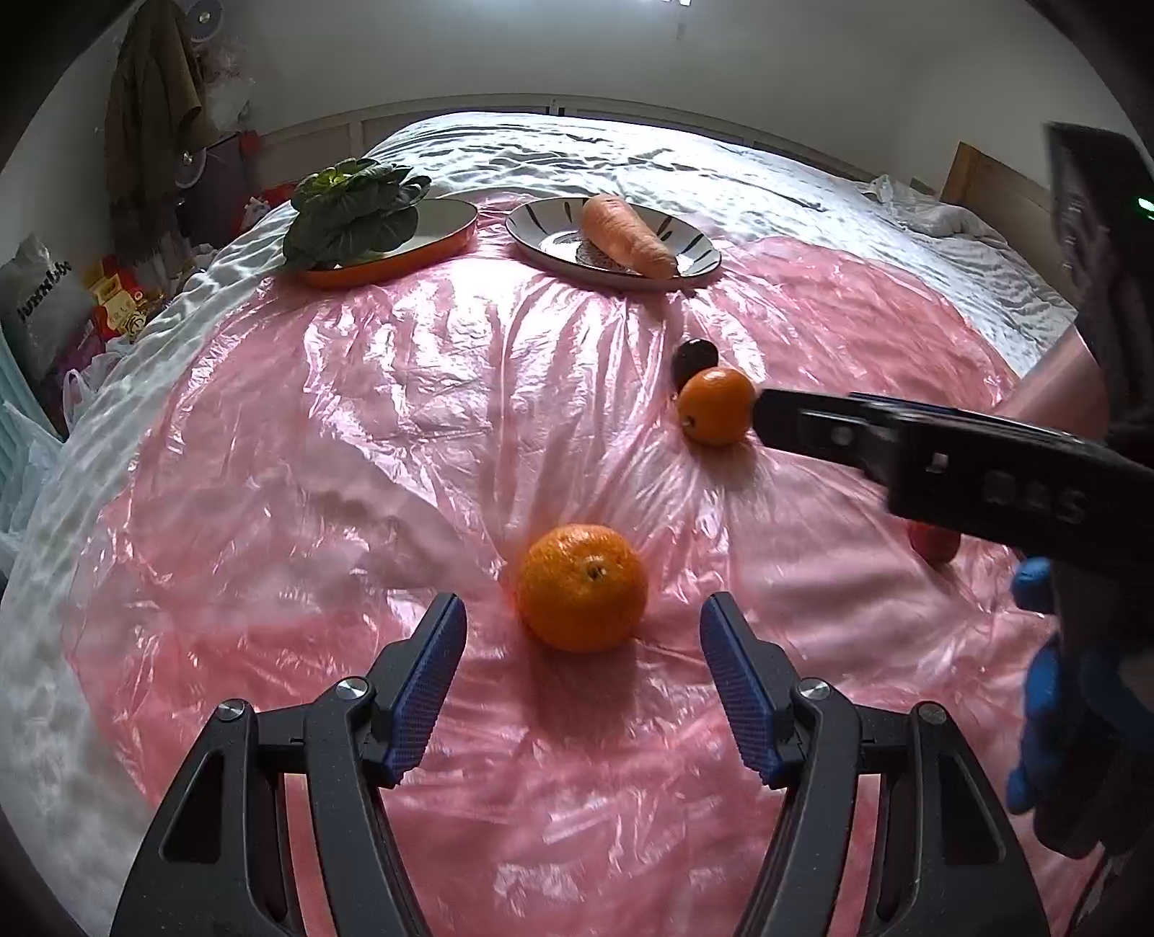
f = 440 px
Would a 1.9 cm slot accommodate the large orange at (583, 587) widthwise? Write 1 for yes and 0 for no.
0
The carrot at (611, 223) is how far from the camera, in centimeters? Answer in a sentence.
The carrot at (611, 223) lies at roughly 31.2 cm from the camera.
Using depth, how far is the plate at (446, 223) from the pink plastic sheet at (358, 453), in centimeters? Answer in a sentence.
From the plate at (446, 223) to the pink plastic sheet at (358, 453) it is 27.9 cm.
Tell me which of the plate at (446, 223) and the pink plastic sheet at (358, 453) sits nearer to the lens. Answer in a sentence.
Of the plate at (446, 223) and the pink plastic sheet at (358, 453), the camera is closer to the pink plastic sheet.
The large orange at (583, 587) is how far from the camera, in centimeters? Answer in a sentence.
The distance from the camera to the large orange at (583, 587) is 13.7 cm.
